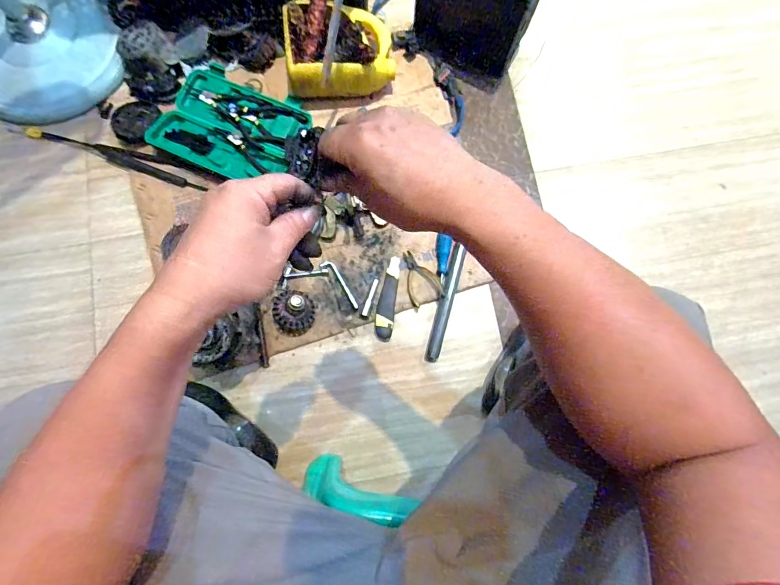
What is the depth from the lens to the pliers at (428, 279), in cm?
81.8
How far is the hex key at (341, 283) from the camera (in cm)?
82.3
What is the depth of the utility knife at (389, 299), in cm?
80.4
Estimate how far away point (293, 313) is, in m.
0.76
